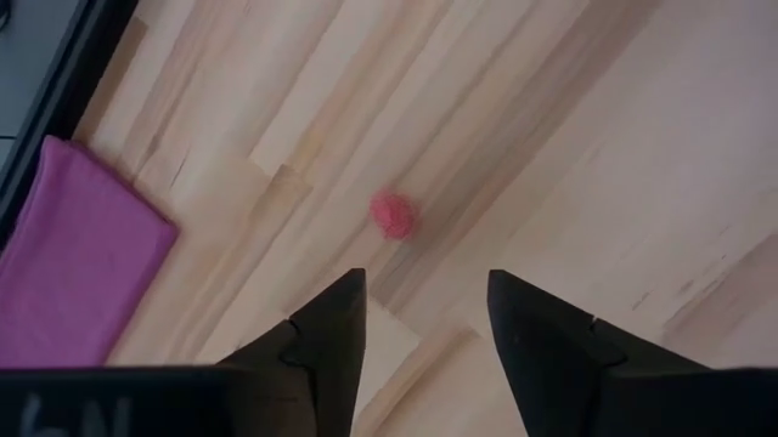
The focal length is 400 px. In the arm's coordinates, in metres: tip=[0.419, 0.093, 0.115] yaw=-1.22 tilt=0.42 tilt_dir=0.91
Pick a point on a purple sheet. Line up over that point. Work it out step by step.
Purple sheet: at (92, 238)
Where the gripper would land: (458, 256)
Offset right in the image ≈ -0.260 m
Offset up in the image ≈ 0.008 m
Image right, in the arm's axes = (cos(yaw), sin(yaw)) = (cos(-1.22), sin(-1.22)) = (0.344, -0.939)
Image up, in the arm's axes = (-sin(yaw), cos(yaw)) = (0.939, 0.344)
Move = offset right × image right + offset up × image up = -0.260 × (0.344, -0.939) + 0.008 × (0.939, 0.344) = (-0.082, 0.247) m
Target = tip + move = (0.419, 0.093) + (-0.082, 0.247) = (0.337, 0.340) m
Length of the move = √((-0.082)² + 0.247²) = 0.260 m
Lined up before moving (within 0.02 m)? 0.260 ≥ 0.02, so no
